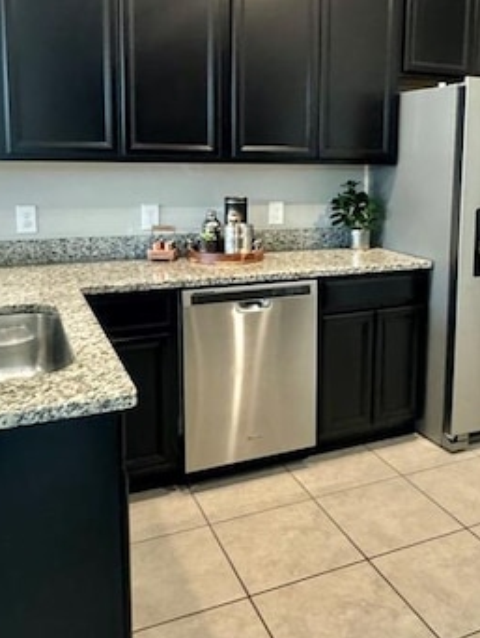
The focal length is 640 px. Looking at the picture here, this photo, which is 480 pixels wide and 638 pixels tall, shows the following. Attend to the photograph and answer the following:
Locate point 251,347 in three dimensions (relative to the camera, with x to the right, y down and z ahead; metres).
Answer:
(0.07, 0.10, 2.83)

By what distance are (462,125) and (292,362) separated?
134 centimetres

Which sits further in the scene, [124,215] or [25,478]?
[124,215]

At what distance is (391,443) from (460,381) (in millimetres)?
494

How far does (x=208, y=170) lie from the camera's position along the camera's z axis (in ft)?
10.5

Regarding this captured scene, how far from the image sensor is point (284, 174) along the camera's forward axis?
3358mm

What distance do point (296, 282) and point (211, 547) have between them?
3.61 ft

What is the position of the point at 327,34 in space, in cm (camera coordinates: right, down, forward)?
(44, -141, 294)

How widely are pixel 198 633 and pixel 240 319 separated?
46.0 inches

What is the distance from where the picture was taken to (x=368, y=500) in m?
2.76

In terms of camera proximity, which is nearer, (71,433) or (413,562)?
(71,433)

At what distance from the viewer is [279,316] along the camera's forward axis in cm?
282

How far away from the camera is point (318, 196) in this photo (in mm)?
3452

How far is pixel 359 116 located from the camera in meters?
3.11

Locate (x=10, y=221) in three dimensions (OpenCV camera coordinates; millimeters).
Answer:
(-999, -465, 2970)

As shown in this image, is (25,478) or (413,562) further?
(413,562)

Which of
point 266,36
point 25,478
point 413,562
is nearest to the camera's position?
point 25,478

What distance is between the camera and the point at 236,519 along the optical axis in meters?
2.68

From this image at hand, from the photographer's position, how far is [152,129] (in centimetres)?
278

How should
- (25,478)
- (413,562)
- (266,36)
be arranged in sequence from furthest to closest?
(266,36) → (413,562) → (25,478)

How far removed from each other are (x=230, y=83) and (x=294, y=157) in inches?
18.5

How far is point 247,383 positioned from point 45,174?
1.31 metres

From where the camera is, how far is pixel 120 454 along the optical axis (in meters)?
1.53
